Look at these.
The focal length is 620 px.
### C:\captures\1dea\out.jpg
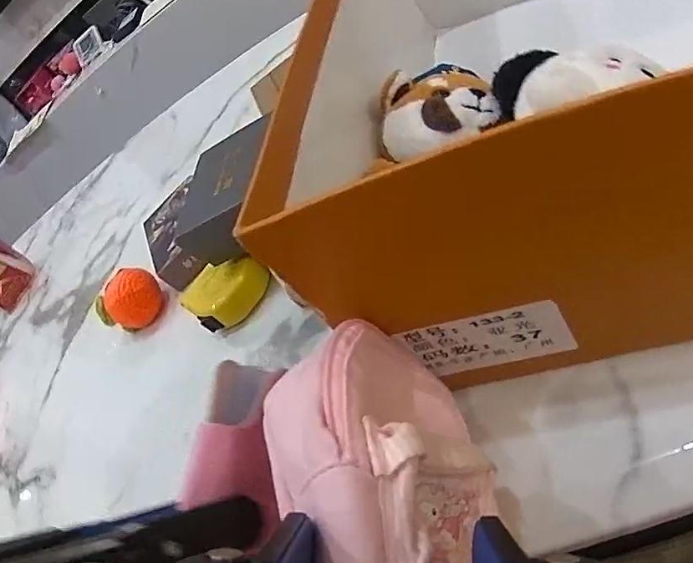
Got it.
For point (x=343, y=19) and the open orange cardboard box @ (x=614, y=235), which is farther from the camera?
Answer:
point (x=343, y=19)
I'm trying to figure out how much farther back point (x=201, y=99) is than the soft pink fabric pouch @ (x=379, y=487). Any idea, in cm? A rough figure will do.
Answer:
51 cm
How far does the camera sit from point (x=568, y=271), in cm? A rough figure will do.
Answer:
18 cm
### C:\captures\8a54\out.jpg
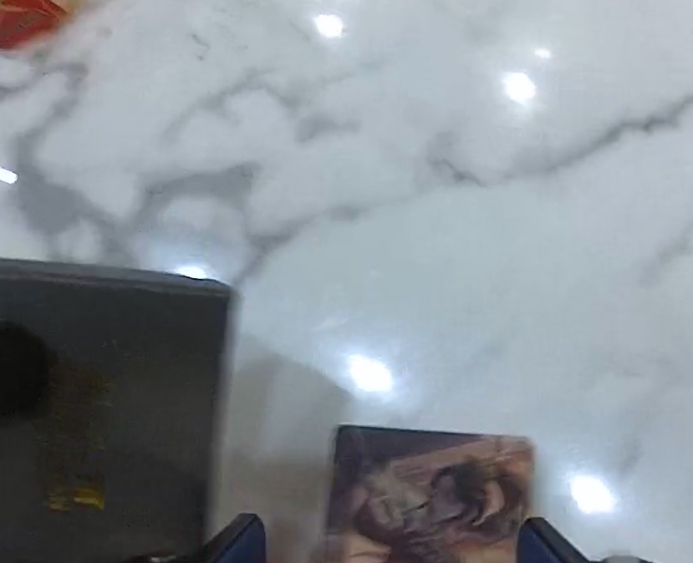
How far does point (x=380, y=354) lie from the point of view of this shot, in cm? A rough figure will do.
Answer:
21 cm
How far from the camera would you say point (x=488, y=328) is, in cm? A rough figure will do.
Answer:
20 cm
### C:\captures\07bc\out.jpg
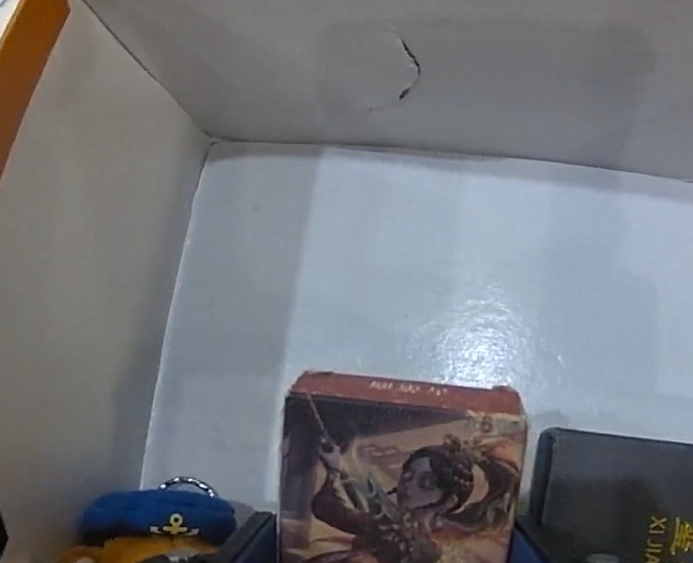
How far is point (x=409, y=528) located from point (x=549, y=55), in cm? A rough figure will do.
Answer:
12 cm
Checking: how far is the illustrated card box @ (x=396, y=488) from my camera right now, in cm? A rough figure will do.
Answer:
11 cm
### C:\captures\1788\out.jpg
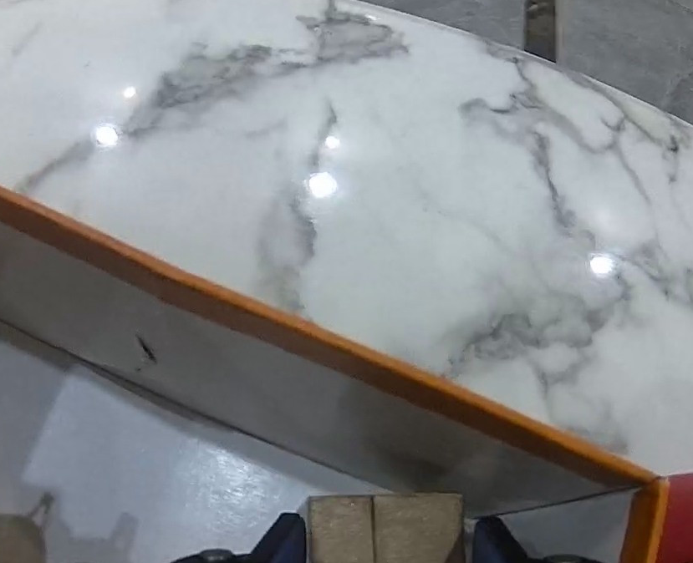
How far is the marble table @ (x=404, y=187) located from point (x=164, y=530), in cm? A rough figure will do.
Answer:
17 cm
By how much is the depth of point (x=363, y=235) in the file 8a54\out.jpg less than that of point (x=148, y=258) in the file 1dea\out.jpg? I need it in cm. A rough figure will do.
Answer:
26 cm
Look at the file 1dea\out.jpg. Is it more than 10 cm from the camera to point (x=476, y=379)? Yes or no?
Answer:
yes
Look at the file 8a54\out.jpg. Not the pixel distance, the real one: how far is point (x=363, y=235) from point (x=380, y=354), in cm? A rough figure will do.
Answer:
5 cm
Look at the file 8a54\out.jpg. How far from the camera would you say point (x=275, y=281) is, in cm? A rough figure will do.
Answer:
23 cm
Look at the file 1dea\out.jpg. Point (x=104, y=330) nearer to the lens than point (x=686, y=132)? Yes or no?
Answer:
no
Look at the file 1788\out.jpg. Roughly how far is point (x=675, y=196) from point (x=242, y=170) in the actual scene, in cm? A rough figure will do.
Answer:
23 cm
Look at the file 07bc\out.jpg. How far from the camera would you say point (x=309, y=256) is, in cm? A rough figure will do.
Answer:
21 cm
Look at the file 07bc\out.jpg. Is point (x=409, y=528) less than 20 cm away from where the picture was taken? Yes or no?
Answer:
yes
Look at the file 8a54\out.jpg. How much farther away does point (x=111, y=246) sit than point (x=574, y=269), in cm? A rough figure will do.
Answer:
4 cm
